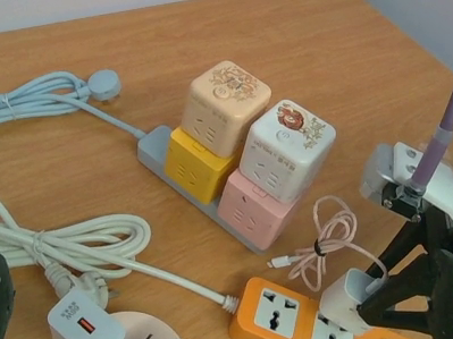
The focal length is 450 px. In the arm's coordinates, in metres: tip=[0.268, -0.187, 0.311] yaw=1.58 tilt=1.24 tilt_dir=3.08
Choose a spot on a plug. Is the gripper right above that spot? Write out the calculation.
Plug: at (87, 335)
Where the gripper would land: below the image
Gap right in the image ≈ -0.041 m
Gap up in the image ≈ 0.060 m
Image right, in the arm's axes = (cos(yaw), sin(yaw)) = (cos(1.58), sin(1.58)) = (-0.009, 1.000)
Image up, in the arm's axes = (-sin(yaw), cos(yaw)) = (-1.000, -0.009)
Move = gap right × image right + gap up × image up = -0.041 × (-0.009, 1.000) + 0.060 × (-1.000, -0.009) = (-0.060, -0.042) m
Goal = tip + move = (0.268, -0.187) + (-0.060, -0.042) = (0.208, -0.229) m
Length of the move = √((-0.060)² + (-0.042)²) = 0.073 m
Lined up (within 0.02 m)? 0.073 ≥ 0.02, so no
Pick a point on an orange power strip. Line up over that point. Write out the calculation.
Orange power strip: at (277, 322)
Where the gripper would land: below the image
Gap right in the image ≈ 0.105 m
Gap up in the image ≈ 0.098 m
Image right, in the arm's axes = (cos(yaw), sin(yaw)) = (cos(1.58), sin(1.58)) = (-0.009, 1.000)
Image up, in the arm's axes = (-sin(yaw), cos(yaw)) = (-1.000, -0.009)
Move = gap right × image right + gap up × image up = 0.105 × (-0.009, 1.000) + 0.098 × (-1.000, -0.009) = (-0.099, 0.104) m
Goal = tip + move = (0.268, -0.187) + (-0.099, 0.104) = (0.169, -0.083) m
Length of the move = √((-0.099)² + 0.104²) = 0.144 m
Lined up before the move (within 0.02 m)? 0.144 ≥ 0.02, so no
